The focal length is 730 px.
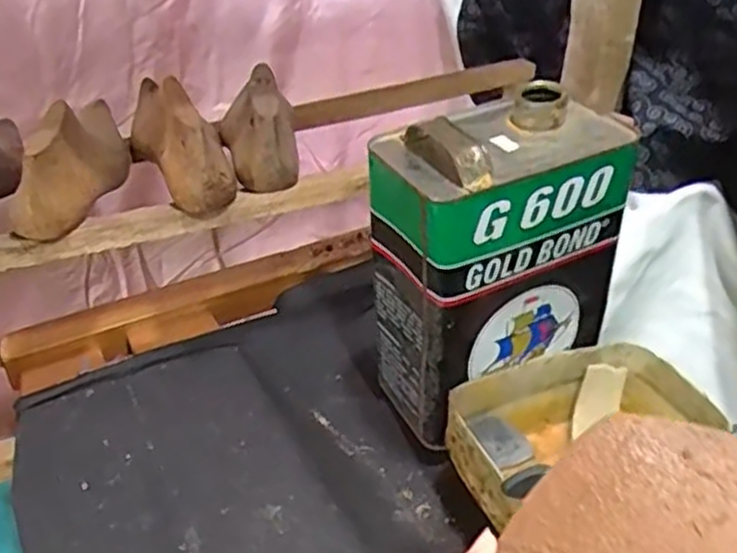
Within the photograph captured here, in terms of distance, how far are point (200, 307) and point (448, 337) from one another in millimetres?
324

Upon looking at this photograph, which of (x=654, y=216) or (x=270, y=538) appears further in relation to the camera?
(x=654, y=216)

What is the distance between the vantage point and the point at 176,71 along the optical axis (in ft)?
3.283

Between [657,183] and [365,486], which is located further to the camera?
[657,183]

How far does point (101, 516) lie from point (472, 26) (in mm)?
737

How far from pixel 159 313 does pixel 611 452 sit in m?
0.534

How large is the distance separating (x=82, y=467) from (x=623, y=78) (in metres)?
0.615

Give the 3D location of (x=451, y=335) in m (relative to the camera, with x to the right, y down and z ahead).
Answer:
(0.058, 0.042, 0.529)

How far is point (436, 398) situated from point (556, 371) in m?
0.098

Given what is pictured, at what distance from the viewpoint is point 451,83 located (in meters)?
0.816

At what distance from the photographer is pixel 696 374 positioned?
0.765 metres

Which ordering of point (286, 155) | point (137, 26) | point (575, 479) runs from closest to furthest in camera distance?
point (575, 479) < point (286, 155) < point (137, 26)

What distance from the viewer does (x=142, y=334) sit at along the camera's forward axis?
2.397 feet

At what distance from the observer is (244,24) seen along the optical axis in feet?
3.363

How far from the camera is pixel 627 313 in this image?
0.744 metres

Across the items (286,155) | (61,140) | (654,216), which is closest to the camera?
(61,140)

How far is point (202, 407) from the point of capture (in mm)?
637

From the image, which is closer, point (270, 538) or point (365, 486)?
point (270, 538)

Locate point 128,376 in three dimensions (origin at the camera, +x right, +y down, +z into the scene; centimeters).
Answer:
(-22.2, 9.3, 66.5)

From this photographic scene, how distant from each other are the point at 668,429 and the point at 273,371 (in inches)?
17.60

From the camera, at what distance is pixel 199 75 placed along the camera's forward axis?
1.017m

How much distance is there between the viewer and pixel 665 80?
732 millimetres

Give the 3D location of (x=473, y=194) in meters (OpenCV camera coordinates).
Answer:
(0.065, -0.051, 0.468)
